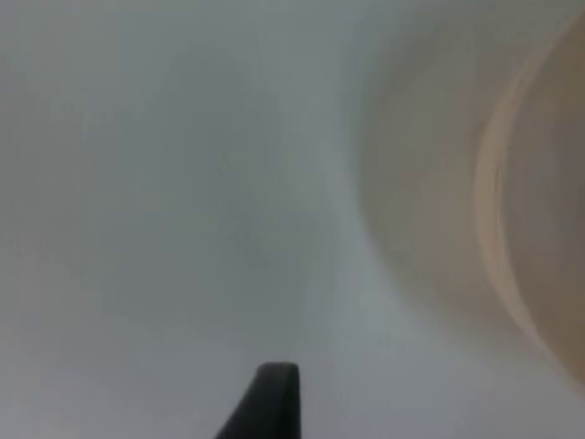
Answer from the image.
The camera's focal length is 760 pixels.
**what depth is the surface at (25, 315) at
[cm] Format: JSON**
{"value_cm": 26.0}

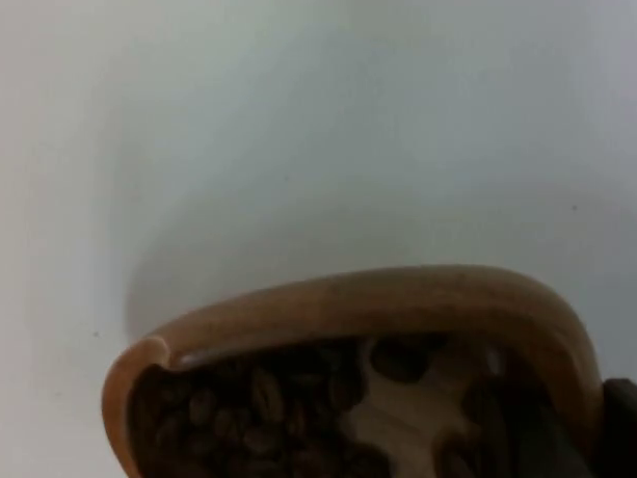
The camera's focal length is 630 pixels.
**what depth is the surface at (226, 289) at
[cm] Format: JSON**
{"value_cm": 14.6}

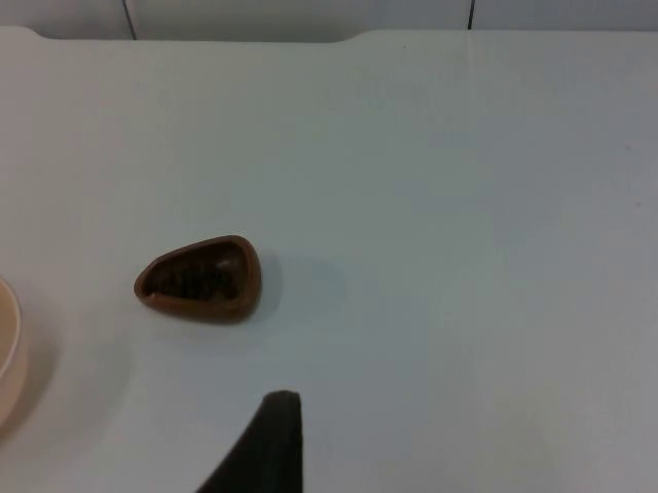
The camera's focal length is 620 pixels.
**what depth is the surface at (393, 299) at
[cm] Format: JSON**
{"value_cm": 47.4}

